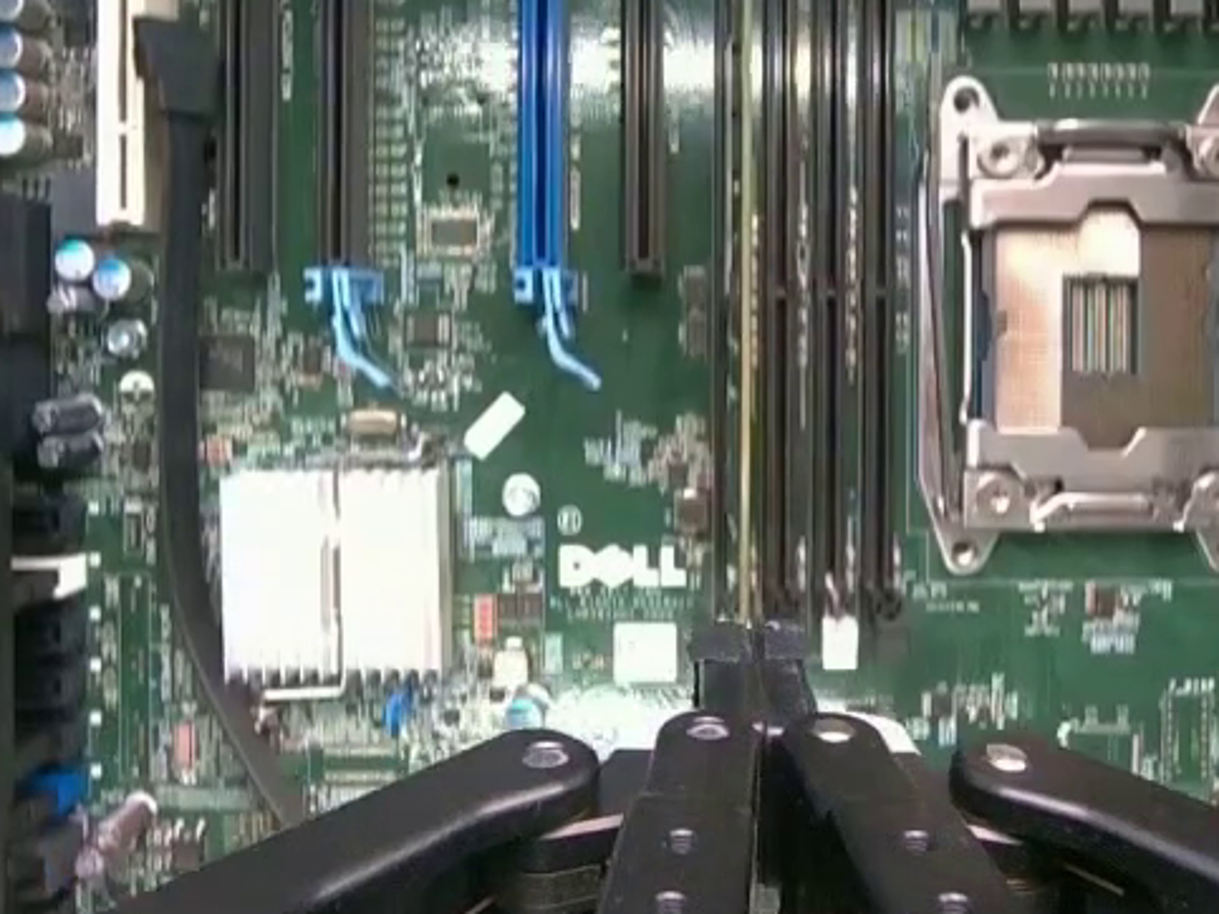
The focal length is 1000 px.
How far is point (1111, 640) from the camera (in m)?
0.210
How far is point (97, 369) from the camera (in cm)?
20.8
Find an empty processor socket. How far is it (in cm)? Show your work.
Position in the image: (1099, 319)
Endpoints: (1100, 119), (1100, 528)
Apparent size = 528 - 119 = 409 px
Actual size ~ 8.4 cm
Distance = focal length * actual size / apparent size = 1000 * 8.4 / 409 = 20.5 cm
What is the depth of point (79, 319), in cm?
20.7
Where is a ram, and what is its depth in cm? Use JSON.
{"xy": [750, 243], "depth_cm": 20.6}
